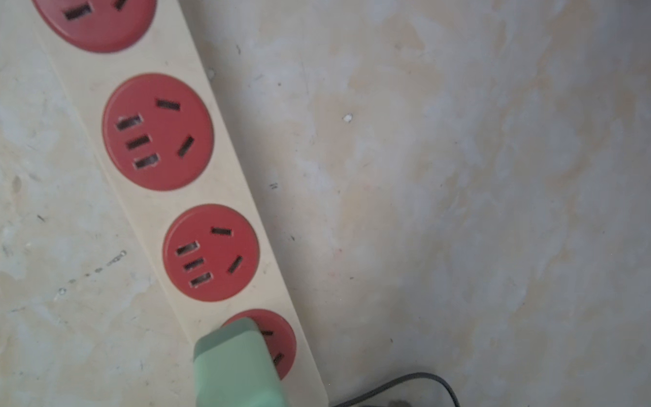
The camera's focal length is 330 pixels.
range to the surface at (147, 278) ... 0.142 metres
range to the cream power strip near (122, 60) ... 0.102 metres
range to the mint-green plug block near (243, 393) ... 0.088 metres
